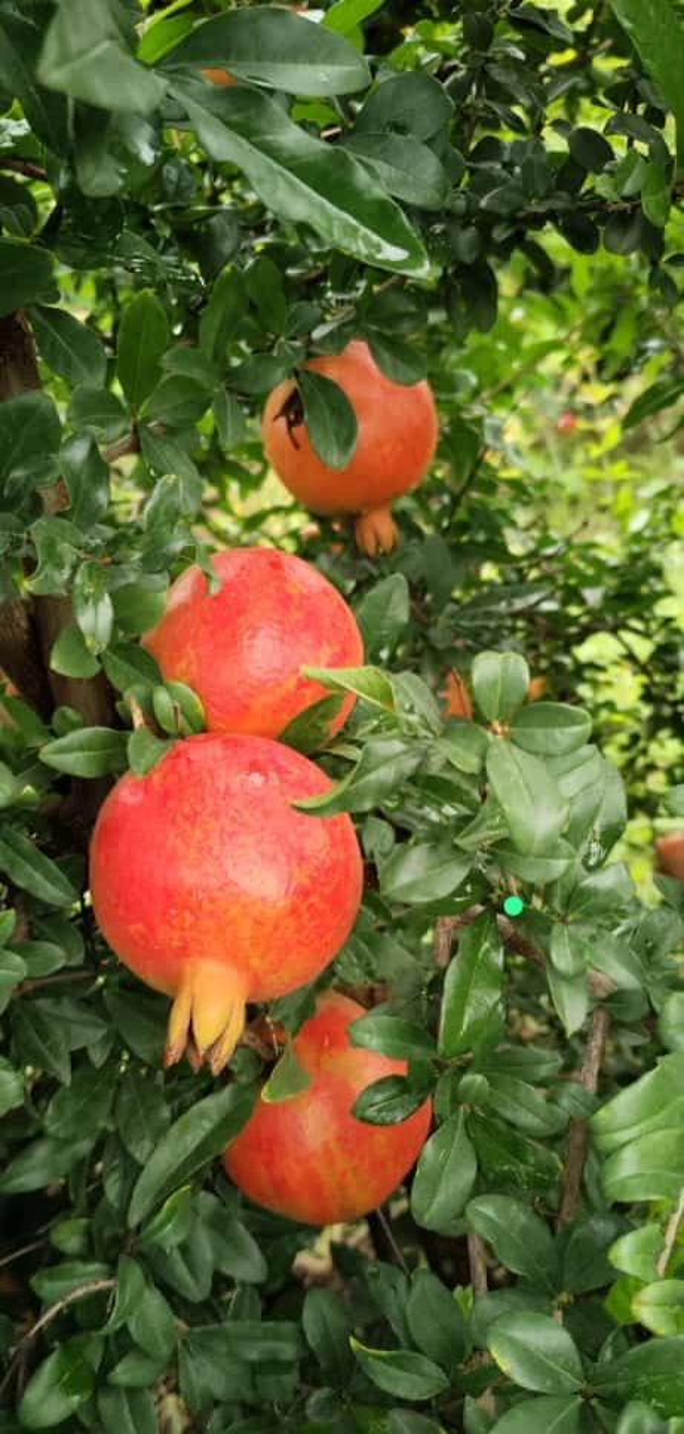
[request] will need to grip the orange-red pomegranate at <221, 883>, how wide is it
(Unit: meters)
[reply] 0.091 m
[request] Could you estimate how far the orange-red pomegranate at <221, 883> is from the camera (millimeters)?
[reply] 521 mm
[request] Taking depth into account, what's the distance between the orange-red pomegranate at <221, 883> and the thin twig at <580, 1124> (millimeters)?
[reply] 166 mm
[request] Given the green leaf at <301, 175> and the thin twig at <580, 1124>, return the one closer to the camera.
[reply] the green leaf
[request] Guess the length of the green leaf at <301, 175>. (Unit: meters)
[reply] 0.072 m
